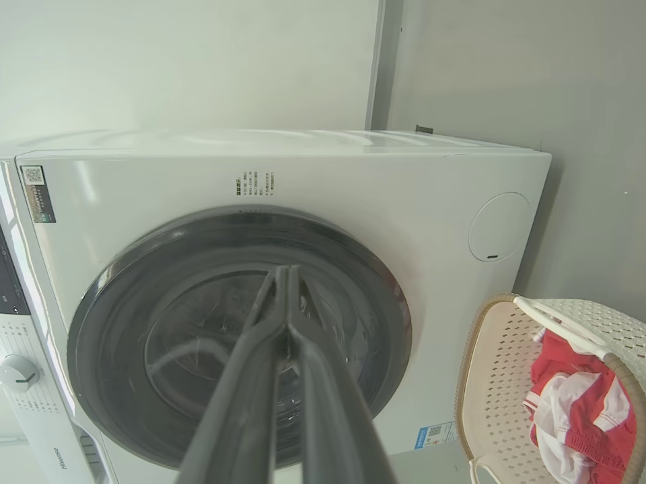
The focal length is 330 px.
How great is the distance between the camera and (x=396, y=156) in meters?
0.454

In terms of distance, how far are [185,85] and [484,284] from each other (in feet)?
2.923

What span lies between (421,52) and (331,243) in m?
0.732

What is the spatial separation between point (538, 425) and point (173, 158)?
0.565 meters

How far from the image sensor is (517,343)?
0.483m

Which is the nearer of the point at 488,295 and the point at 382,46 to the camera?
the point at 488,295

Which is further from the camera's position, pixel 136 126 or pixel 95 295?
pixel 136 126

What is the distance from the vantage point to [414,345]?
0.561 m

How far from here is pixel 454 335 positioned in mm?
571

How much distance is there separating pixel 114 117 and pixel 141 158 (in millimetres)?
681

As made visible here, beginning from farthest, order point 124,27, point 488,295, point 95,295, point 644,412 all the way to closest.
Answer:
point 124,27 → point 488,295 → point 95,295 → point 644,412

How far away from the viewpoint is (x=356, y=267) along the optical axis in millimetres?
465

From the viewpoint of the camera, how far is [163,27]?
0.866 meters

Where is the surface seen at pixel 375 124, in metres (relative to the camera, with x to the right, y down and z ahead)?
(0.165, -0.370, 1.094)

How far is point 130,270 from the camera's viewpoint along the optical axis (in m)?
0.395

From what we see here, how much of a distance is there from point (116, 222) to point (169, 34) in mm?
712

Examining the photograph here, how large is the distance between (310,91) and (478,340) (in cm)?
81.9

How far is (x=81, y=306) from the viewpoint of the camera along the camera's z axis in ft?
1.317

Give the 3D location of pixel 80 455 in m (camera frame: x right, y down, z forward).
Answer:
(-0.453, 0.399, 0.557)

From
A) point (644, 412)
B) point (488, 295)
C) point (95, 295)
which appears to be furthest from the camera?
point (488, 295)

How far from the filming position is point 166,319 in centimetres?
46.5

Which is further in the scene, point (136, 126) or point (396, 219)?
point (136, 126)

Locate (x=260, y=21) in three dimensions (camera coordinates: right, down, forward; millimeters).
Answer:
(-167, -579, 910)
